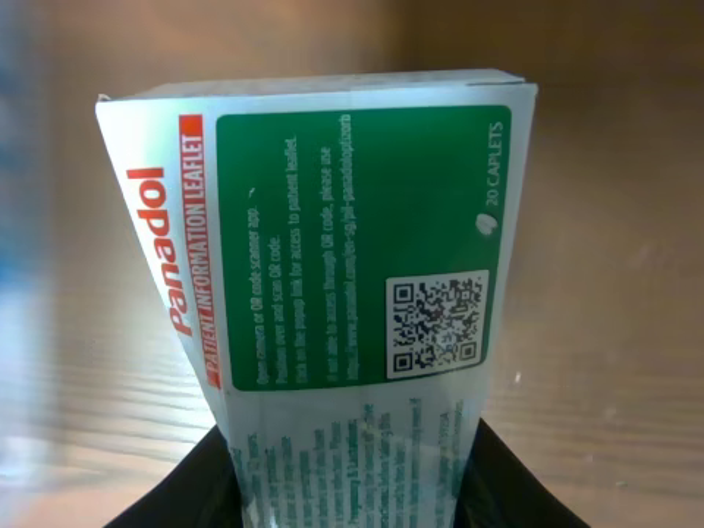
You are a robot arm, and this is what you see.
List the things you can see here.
Medicine box, dark gripper fingers, brown surface
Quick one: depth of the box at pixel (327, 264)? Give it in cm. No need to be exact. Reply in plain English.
6 centimetres or so.
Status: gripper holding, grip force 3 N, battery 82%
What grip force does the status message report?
3 N
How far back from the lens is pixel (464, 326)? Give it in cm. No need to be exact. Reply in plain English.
About 6 centimetres.
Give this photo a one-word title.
Medicine
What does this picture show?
A white and green Panadol box is held between dark gripper fingers above a brown, wood-like surface.
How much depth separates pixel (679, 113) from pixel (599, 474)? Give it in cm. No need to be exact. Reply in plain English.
About 4 centimetres further away.
